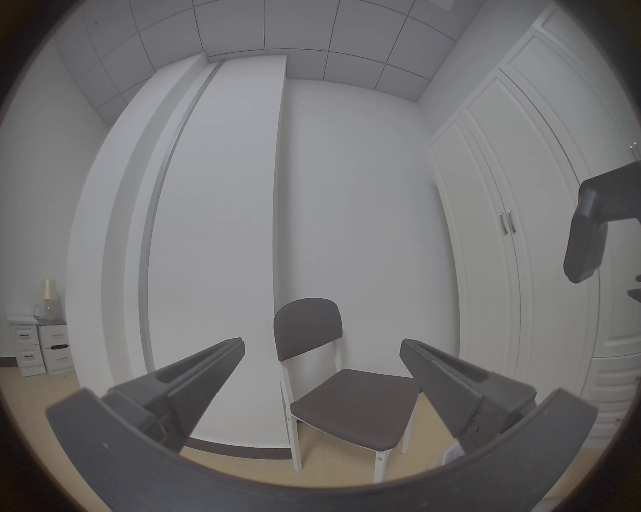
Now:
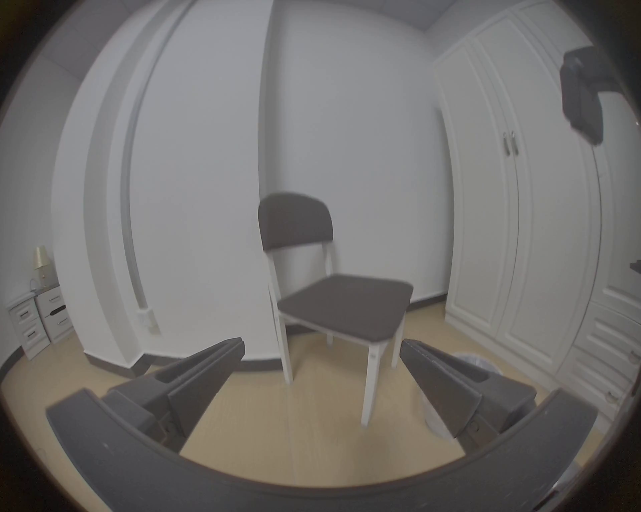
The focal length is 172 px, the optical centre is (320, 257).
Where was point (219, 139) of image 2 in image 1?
[236, 244]
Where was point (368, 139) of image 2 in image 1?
[372, 231]
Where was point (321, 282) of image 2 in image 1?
[331, 380]
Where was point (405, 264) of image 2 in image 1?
hidden
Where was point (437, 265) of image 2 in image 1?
[446, 342]
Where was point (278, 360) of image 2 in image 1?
[288, 450]
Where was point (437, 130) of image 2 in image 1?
[435, 210]
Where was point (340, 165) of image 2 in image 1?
[347, 259]
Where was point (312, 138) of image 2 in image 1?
[321, 234]
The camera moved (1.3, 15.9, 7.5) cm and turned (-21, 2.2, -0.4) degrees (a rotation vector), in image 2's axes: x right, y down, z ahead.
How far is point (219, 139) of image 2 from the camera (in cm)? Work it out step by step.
Same point in image 1: (236, 244)
Lens distortion: too large to triangulate
Estimated depth ≈ 52.0 cm
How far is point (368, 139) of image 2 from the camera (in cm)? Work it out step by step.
Same point in image 1: (372, 231)
Lens distortion: too large to triangulate
Estimated depth ≈ 88.4 cm
